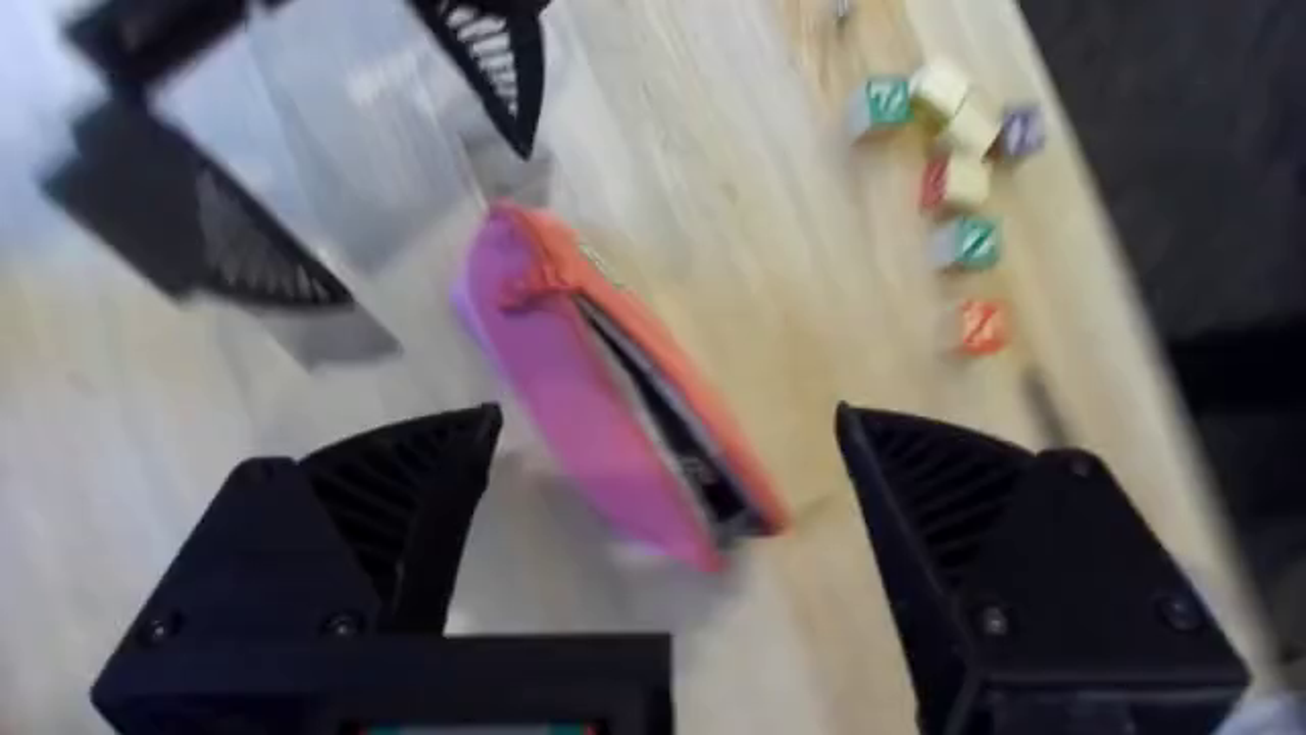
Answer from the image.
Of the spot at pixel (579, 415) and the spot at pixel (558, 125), the spot at pixel (558, 125) is lower.
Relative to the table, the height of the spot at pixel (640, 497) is 6 cm.
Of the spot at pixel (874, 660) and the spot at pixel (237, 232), the spot at pixel (237, 232) is higher.
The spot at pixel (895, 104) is 3 cm above the table.
